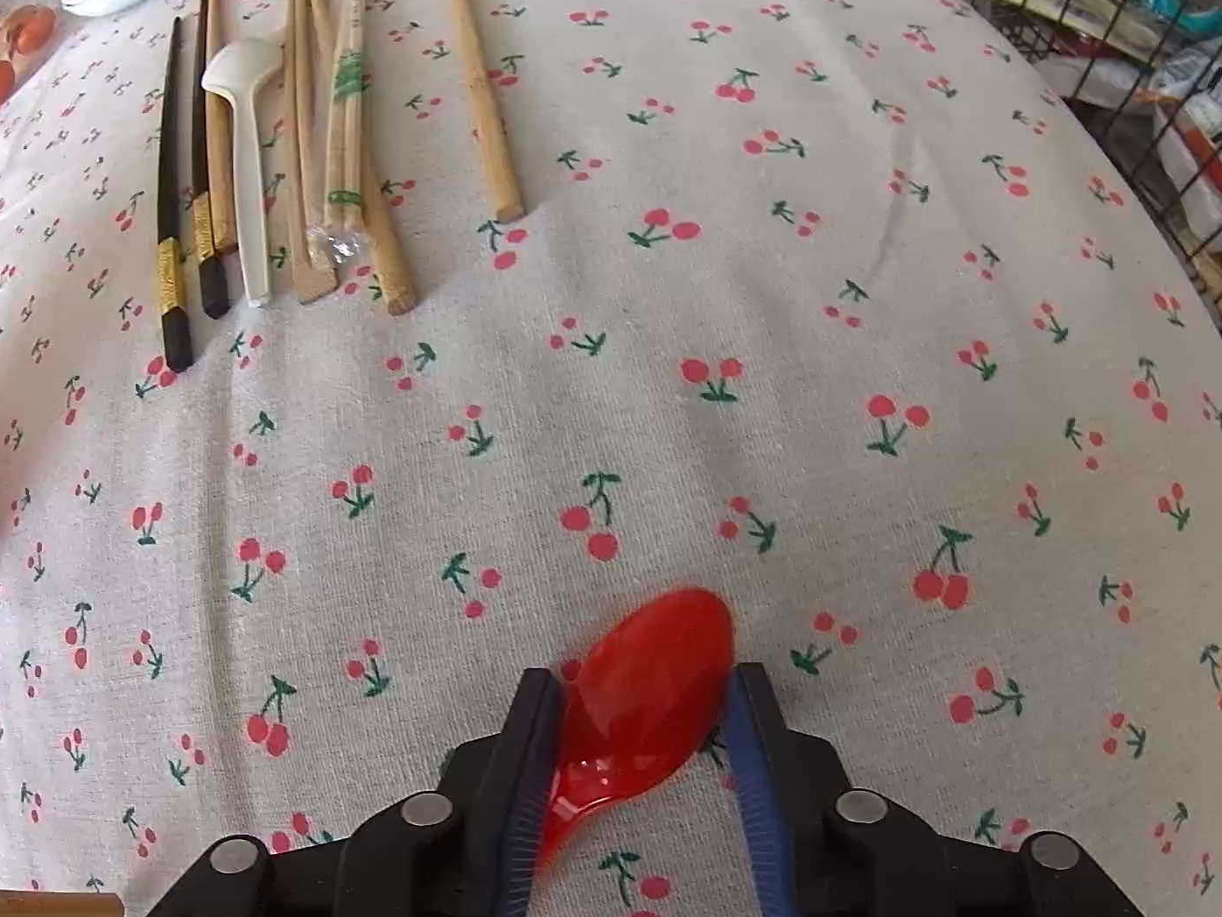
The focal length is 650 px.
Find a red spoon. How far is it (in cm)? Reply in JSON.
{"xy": [648, 688], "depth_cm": 11.2}
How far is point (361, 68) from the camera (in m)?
0.177
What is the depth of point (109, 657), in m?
0.125
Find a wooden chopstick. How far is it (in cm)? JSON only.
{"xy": [507, 207], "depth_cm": 15.2}
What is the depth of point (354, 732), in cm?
12.2
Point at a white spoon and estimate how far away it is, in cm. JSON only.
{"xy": [244, 64], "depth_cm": 16.5}
